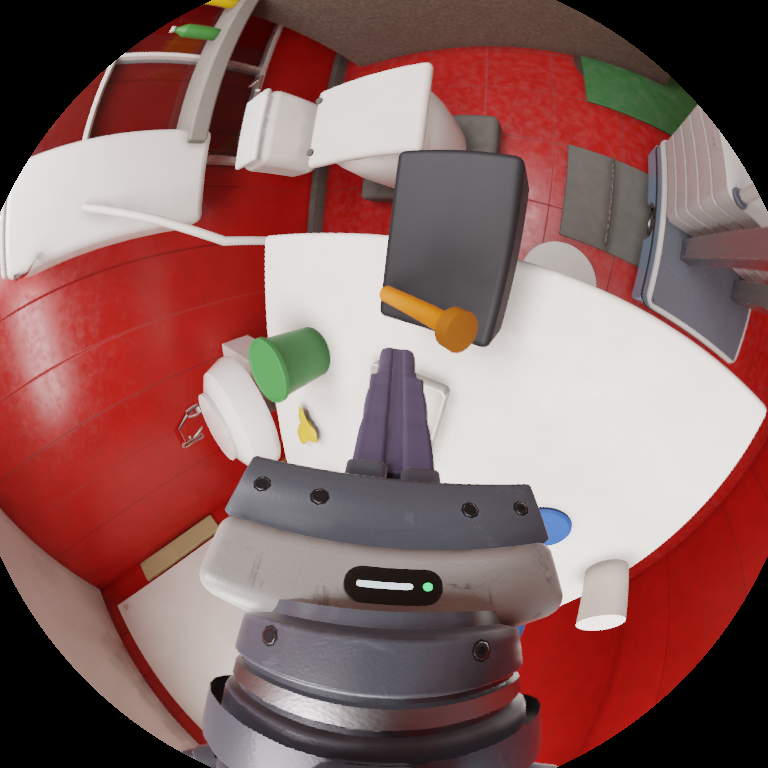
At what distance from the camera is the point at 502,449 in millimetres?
324

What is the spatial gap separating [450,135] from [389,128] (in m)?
0.24

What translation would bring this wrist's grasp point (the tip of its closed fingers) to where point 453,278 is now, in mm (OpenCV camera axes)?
(52, -76, 34)

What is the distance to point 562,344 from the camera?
23.2cm

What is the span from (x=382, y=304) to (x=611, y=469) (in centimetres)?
36.9

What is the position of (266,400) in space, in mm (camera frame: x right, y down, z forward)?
(-439, 62, 877)

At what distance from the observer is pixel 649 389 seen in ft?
0.58

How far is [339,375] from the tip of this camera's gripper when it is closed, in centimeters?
29.8

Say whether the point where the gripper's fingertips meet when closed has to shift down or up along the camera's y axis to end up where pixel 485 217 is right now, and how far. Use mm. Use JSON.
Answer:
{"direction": "up", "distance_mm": 119}

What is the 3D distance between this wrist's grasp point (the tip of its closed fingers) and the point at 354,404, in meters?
0.30

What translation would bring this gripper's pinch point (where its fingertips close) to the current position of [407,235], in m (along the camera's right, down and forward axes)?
(0.013, -0.122, 0.039)

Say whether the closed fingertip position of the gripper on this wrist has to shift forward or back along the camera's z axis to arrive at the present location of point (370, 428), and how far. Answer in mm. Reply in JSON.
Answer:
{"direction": "back", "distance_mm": 74}

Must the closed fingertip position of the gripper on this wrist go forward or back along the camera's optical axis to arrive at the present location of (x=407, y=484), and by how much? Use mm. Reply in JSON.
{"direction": "back", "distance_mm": 106}

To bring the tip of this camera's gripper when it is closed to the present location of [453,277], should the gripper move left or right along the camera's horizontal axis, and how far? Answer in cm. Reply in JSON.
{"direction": "right", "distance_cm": 5.2}

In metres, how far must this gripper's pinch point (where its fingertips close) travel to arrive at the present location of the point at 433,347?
0.17

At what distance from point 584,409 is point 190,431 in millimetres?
1644

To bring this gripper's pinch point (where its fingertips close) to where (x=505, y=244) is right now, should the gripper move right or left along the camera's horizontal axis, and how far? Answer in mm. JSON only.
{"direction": "right", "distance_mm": 89}

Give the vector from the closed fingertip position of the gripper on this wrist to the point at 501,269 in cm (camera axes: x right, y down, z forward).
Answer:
(8.7, -7.7, 0.9)

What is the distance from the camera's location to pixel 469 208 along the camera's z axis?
167 millimetres

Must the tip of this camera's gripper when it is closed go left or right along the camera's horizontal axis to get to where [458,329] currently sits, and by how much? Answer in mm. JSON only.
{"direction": "right", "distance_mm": 36}
